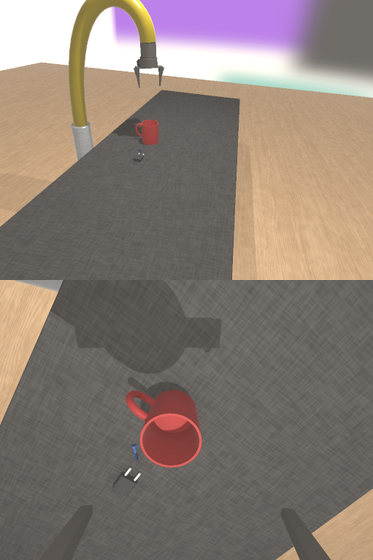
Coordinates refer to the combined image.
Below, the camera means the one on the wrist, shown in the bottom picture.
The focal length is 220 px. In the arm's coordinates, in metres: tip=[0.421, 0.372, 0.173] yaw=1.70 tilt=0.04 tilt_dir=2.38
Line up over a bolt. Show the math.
Bolt: at (135, 451)
Where the gripper would land: (183, 381)
Gap right in the picture ≈ -0.081 m
Gap up in the picture ≈ -0.119 m
Picture right, in the arm's axes = (cos(yaw), sin(yaw)) = (cos(1.70), sin(1.70)) = (-0.129, 0.992)
Picture up, in the arm's axes = (-sin(yaw), cos(yaw)) = (-0.992, -0.129)
Move = gap right * picture right + gap up * picture up = -0.081 * (-0.129, 0.992) + (-0.119) * (-0.992, -0.129) = (0.128, -0.065) m
Target = tip + move = (0.421, 0.372) + (0.128, -0.065) = (0.549, 0.307) m
Length of the move = sqrt(0.128^2 + (-0.065)^2) = 0.144 m
Lined up to begin with (within 0.02 m)? 0.144 >= 0.02, so no
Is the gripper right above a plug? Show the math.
Plug: at (125, 483)
Where the gripper would land: (183, 381)
Gap right in the picture ≈ -0.102 m
Gap up in the picture ≈ -0.178 m
Picture right, in the arm's axes = (cos(yaw), sin(yaw)) = (cos(1.70), sin(1.70)) = (-0.129, 0.992)
Picture up, in the arm's axes = (-sin(yaw), cos(yaw)) = (-0.992, -0.129)
Move = gap right * picture right + gap up * picture up = -0.102 * (-0.129, 0.992) + (-0.178) * (-0.992, -0.129) = (0.190, -0.078) m
Target = tip + move = (0.421, 0.372) + (0.190, -0.078) = (0.611, 0.294) m
Length of the move = sqrt(0.190^2 + (-0.078)^2) = 0.205 m
Lined up (within 0.02 m)? 0.205 >= 0.02, so no
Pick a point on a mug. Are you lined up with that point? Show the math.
Mug: at (168, 431)
Where the gripper would land: (183, 381)
Gap right in the picture ≈ -0.025 m
Gap up in the picture ≈ -0.081 m
Picture right, in the arm's axes = (cos(yaw), sin(yaw)) = (cos(1.70), sin(1.70)) = (-0.129, 0.992)
Picture up, in the arm's axes = (-sin(yaw), cos(yaw)) = (-0.992, -0.129)
Move = gap right * picture right + gap up * picture up = -0.025 * (-0.129, 0.992) + (-0.081) * (-0.992, -0.129) = (0.084, -0.014) m
Target = tip + move = (0.421, 0.372) + (0.084, -0.014) = (0.505, 0.358) m
Length of the move = sqrt(0.084^2 + (-0.014)^2) = 0.085 m
Lined up (within 0.02 m)? 0.085 >= 0.02, so no
